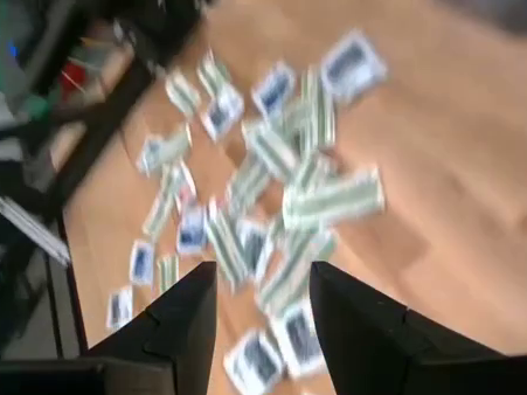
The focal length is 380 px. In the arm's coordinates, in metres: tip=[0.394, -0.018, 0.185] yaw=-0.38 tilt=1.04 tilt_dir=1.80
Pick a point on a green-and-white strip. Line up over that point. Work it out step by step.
Green-and-white strip: at (346, 199)
Where the gripper would land: (462, 331)
Error right in the image ≈ -0.059 m
Error up in the image ≈ 0.107 m
Image right, in the arm's axes = (cos(yaw), sin(yaw)) = (cos(-0.38), sin(-0.38)) = (0.929, -0.371)
Image up, in the arm's axes = (-sin(yaw), cos(yaw)) = (0.371, 0.929)
Move = error right × image right + error up × image up = -0.059 × (0.929, -0.371) + 0.107 × (0.371, 0.929) = (-0.015, 0.121) m
New position = tip + move = (0.394, -0.018) + (-0.015, 0.121) = (0.379, 0.103) m
Distance to move = √((-0.015)² + 0.121²) = 0.122 m
Lined up to begin with (within 0.02 m)? 0.122 ≥ 0.02, so no
